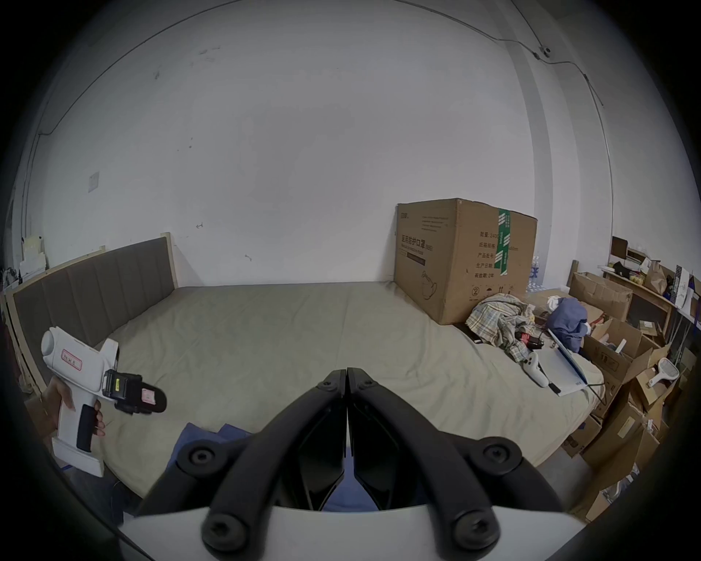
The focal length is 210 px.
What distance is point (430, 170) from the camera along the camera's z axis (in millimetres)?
1162

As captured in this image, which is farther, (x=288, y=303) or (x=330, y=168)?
(x=330, y=168)

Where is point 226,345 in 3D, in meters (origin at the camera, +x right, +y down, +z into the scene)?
(-0.415, 0.215, 0.597)

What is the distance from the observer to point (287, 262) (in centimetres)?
123.3

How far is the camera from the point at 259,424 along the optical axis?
343mm

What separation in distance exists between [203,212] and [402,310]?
1300 millimetres

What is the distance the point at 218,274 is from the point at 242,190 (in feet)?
1.821

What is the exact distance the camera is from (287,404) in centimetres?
40.6

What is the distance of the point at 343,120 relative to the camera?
0.998m

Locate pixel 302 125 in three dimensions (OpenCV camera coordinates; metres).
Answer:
(-0.282, -0.921, 0.980)

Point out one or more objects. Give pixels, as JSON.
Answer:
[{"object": "padded headboard", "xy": [94, 284]}, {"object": "shirt", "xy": [205, 433]}]

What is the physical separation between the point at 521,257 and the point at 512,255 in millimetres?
75

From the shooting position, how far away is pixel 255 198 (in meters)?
1.087

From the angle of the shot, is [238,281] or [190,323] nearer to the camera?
[190,323]

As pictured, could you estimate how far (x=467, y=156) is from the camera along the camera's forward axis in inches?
44.75

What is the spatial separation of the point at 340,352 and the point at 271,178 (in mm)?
1031

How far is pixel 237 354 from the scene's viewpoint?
560 millimetres

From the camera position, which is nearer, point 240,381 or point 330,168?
point 240,381
